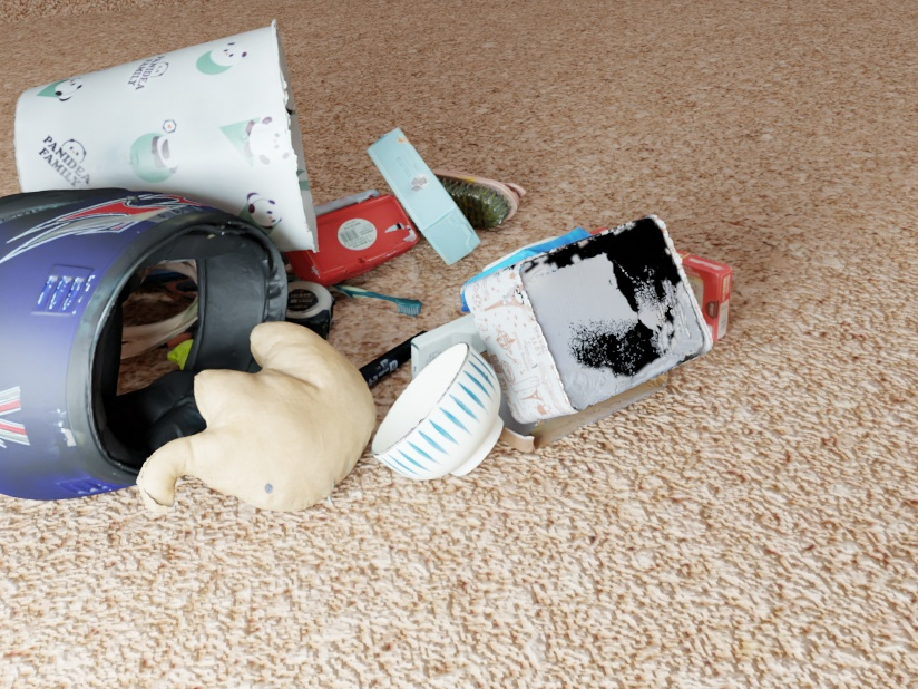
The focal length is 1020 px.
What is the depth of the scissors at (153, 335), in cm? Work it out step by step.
Opposite edges: (125, 329), (332, 306)
Actual span across the view ≈ 22.3 cm
Span in the image = sqrt((332 - 125)^2 + (329 - 306)^2) = 208 px
Depth = focal length * actual span / span in the image = 1020 * 22.3 / 208 = 109.4 cm
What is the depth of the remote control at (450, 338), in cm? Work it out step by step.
Opposite edges: (409, 361), (481, 336)
Actual span across the view ≈ 7.1 cm
Span in the image = sqrt((481 - 409)^2 + (361 - 336)^2) = 76 px
Depth = focal length * actual span / span in the image = 1020 * 7.1 / 76 = 95.3 cm
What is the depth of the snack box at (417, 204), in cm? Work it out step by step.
Opposite edges: (381, 137), (465, 256)
Actual span across the view ≈ 17.2 cm
Span in the image = sqrt((465 - 381)^2 + (256 - 137)^2) = 146 px
Depth = focal length * actual span / span in the image = 1020 * 17.2 / 146 = 120.2 cm
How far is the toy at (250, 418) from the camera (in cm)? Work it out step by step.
Opposite edges: (147, 457), (360, 457)
Actual span across the view ≈ 16.7 cm
Span in the image = 360 - 147 = 213 px
Depth = focal length * actual span / span in the image = 1020 * 16.7 / 213 = 80.0 cm
